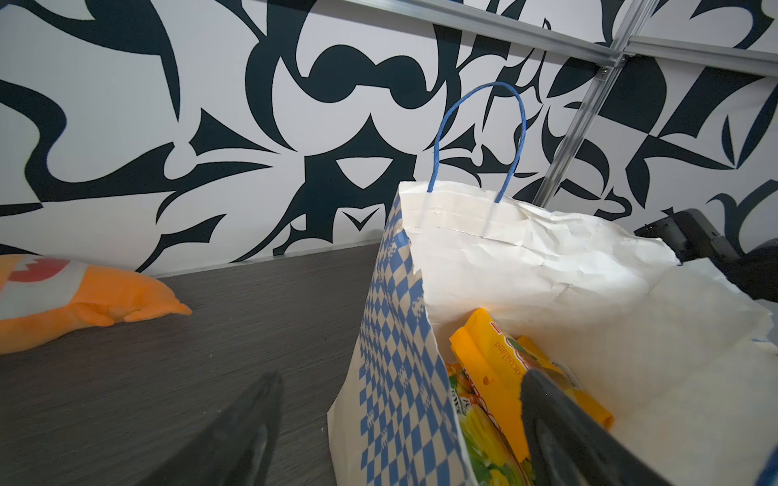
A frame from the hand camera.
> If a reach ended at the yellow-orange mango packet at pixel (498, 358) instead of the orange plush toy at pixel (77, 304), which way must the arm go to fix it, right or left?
Left.
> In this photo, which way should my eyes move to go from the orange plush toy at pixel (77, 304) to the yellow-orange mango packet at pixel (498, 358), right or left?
Right.
